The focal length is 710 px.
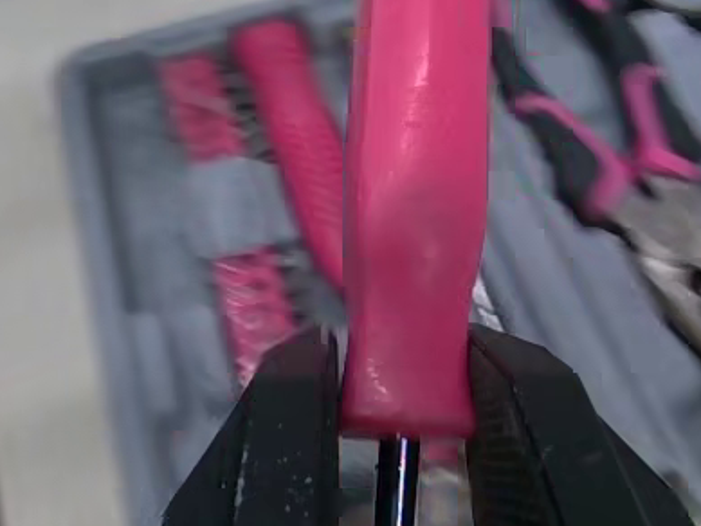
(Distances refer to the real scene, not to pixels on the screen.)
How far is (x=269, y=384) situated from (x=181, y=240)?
5.37 inches

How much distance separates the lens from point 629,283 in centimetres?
19.2

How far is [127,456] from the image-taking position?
16.9cm

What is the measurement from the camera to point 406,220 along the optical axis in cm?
9.3

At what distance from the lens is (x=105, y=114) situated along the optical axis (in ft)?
0.76

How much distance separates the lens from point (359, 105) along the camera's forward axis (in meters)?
0.10

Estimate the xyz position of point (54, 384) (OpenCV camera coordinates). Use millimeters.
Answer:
(-83, 34, 196)

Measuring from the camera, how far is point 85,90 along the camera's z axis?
8.98 inches

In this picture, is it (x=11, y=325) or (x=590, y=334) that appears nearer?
(x=590, y=334)

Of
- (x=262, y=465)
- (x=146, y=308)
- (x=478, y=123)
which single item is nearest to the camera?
(x=262, y=465)

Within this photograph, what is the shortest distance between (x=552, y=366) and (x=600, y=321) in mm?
113

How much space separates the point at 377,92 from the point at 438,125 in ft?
0.03

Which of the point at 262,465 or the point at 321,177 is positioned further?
the point at 321,177

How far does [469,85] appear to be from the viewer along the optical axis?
0.329ft

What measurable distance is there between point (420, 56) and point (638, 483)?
6.2 centimetres

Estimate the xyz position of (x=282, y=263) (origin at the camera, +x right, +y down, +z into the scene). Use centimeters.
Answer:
(-1.9, 0.0, 19.7)

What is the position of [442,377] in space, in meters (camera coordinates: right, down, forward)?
(0.012, 0.015, 0.090)

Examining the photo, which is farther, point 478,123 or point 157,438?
point 157,438

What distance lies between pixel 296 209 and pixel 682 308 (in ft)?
0.36

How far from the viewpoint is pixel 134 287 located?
199 mm

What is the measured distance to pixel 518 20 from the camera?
0.24 metres

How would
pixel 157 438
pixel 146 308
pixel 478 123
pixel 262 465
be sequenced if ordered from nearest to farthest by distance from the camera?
pixel 262 465 → pixel 478 123 → pixel 157 438 → pixel 146 308

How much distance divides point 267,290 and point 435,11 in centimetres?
10.5
